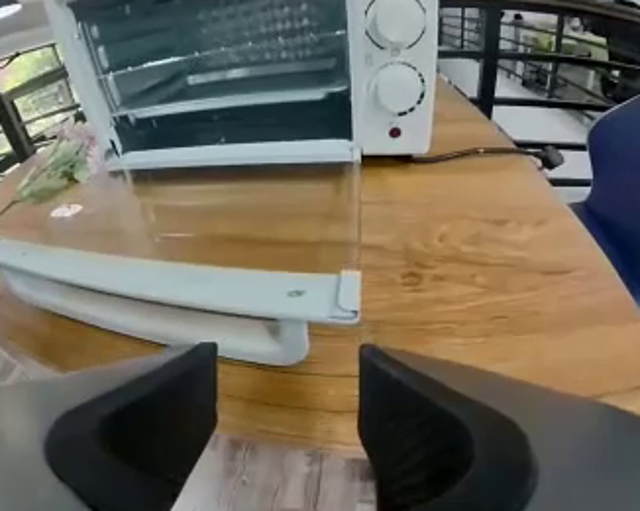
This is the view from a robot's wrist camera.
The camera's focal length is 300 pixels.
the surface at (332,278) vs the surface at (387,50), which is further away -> the surface at (387,50)
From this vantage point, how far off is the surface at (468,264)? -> 21.5cm
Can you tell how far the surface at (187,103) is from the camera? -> 29.6cm
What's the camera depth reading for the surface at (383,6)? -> 19.1cm
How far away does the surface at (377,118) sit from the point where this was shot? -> 27.1cm
